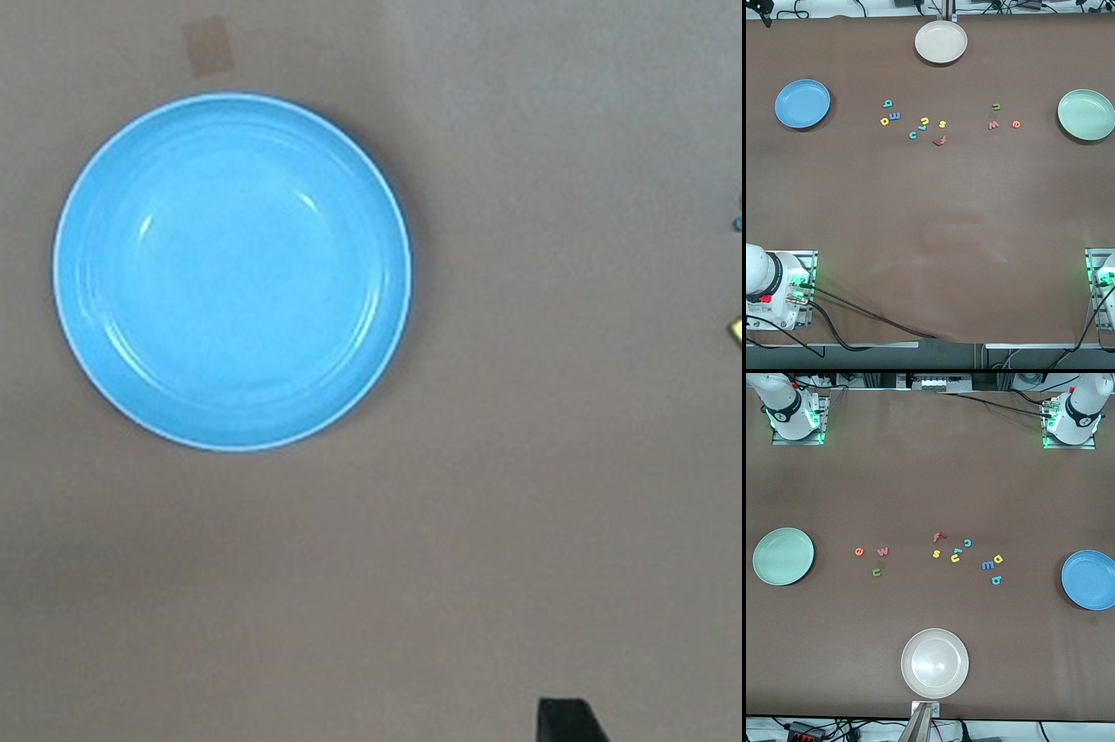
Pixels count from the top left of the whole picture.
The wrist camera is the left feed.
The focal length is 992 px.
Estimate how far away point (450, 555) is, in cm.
59.2
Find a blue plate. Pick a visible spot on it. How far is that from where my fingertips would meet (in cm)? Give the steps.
Where the fingertips would meet: at (249, 721), depth ≈ 16.4 cm
Blue plate: at (228, 268), depth ≈ 56.5 cm
Forward = object depth - fingertip depth = 56.5 - 16.4 = 40.1 cm
Right of the fingertips ≈ -3.7 cm
Down from the fingertips ≈ -10.7 cm
Distance = sqrt(forward^2 + right^2 + down^2) = sqrt(40.1^2 + (-3.7)^2 + (-10.7)^2) = 41.7 cm
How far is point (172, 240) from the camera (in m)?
0.563
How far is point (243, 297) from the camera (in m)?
0.567
